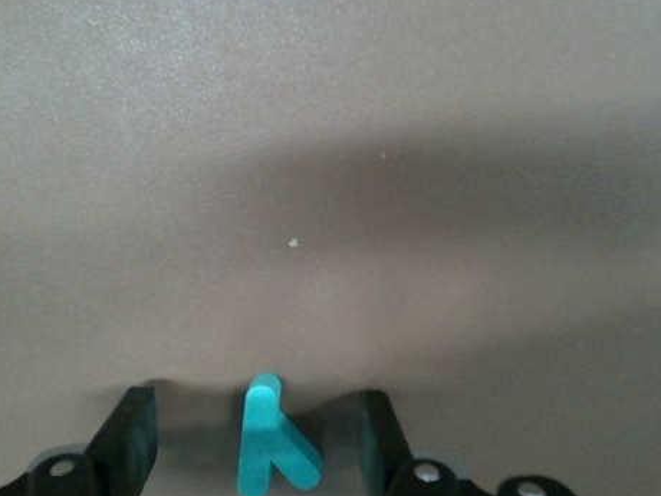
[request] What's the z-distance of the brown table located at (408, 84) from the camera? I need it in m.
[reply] 0.135
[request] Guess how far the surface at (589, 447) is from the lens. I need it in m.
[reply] 0.155
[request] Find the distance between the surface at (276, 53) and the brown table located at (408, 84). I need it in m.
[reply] 0.033
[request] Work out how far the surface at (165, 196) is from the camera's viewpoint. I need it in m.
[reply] 0.143
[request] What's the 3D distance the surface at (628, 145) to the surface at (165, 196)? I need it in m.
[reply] 0.116
